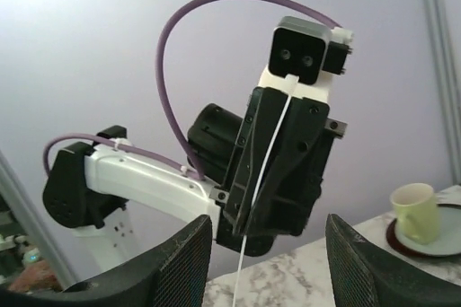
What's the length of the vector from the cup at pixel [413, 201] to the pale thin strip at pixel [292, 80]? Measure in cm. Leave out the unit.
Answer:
53.2
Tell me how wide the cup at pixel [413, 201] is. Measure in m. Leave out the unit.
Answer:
0.080
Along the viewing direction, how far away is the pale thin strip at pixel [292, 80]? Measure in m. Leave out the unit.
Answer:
0.274
